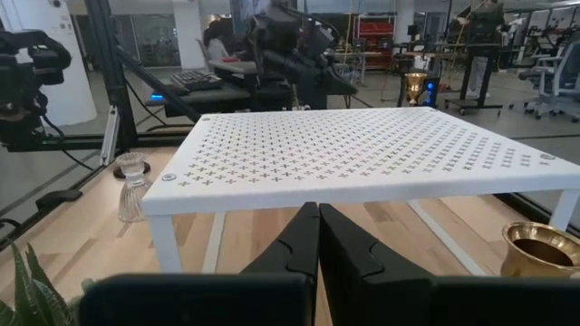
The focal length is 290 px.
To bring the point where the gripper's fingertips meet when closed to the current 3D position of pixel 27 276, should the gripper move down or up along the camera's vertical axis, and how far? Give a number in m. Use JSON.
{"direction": "down", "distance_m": 0.049}

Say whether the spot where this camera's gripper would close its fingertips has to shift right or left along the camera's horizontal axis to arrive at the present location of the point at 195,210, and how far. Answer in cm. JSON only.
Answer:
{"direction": "left", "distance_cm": 7.5}

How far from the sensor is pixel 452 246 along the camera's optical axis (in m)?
0.37

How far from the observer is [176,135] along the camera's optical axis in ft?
2.71

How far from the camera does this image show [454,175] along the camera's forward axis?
0.21 metres

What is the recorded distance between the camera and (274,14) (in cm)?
53.7

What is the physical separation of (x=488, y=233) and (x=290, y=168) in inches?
12.78

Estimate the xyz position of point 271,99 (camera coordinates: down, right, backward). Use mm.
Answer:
(-160, -48, -716)

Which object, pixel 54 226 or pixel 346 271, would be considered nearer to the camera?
pixel 346 271

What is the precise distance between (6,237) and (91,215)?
98 mm

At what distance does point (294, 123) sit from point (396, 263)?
0.975 feet

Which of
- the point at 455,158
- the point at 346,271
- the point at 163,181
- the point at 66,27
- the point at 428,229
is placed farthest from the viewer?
the point at 66,27

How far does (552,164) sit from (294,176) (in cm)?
20.8

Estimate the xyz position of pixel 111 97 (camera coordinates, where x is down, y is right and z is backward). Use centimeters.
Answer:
(-16.1, -43.0, -69.6)

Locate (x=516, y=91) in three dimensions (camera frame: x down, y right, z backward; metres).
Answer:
(-0.968, 2.996, -3.857)

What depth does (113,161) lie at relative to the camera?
2.291 feet

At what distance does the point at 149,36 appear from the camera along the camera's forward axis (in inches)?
122.57

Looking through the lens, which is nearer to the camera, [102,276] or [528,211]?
[102,276]

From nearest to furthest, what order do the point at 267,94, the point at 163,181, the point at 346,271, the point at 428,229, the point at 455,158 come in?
the point at 346,271
the point at 163,181
the point at 455,158
the point at 428,229
the point at 267,94

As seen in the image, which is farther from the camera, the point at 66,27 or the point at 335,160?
the point at 66,27

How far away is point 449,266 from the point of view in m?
0.34

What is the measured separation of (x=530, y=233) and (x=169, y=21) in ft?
11.81

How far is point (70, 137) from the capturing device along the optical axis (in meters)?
0.81

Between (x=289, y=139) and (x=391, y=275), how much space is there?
246 millimetres

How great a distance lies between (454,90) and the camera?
3685mm

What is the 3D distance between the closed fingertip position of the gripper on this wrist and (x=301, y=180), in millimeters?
102

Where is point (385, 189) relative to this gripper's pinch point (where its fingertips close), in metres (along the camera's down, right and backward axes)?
(-0.001, 0.055, -0.095)
